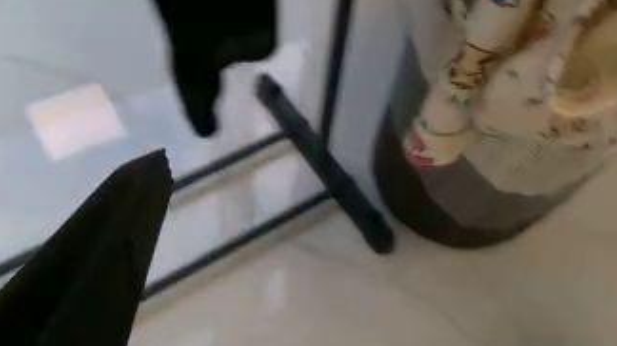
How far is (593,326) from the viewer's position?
104.1cm

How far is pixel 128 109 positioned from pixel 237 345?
0.479m

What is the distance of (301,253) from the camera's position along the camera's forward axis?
41.26 inches

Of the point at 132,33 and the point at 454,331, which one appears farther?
the point at 132,33

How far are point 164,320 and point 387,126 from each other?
1.510 ft

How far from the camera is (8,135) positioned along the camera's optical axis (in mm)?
1095

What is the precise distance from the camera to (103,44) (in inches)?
48.31

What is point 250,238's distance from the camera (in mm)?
1049

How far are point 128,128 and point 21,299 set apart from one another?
994 mm

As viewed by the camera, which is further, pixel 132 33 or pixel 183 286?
pixel 132 33

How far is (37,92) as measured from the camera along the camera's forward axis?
45.29 inches

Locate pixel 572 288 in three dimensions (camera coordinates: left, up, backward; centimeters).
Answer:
(-47.3, -20.5, -108.0)

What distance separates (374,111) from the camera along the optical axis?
1.201m

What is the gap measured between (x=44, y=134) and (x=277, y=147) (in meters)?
0.397

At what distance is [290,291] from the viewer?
1.009 metres

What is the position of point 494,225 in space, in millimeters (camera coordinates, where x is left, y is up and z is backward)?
(-294, -82, -962)

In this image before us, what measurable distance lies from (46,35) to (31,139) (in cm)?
23.9

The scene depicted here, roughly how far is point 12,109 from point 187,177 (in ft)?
1.087

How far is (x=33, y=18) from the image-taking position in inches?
48.68

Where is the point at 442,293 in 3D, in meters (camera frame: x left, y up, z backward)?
(-0.228, -0.202, -1.034)
